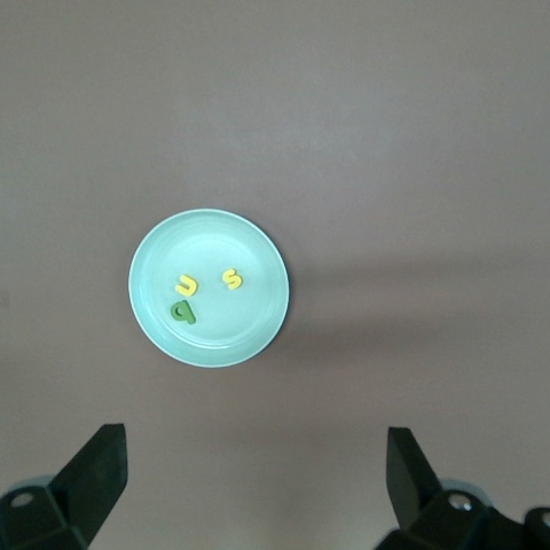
Input: How far ahead of your fingertips is the blue plate at (210, 291), counting only the way the gripper faces? Use cm. Leave out the unit.
Output: 40.5
Input: Does aligning the hand with the blue plate at (210, 291) involve moving right?
Output: No.
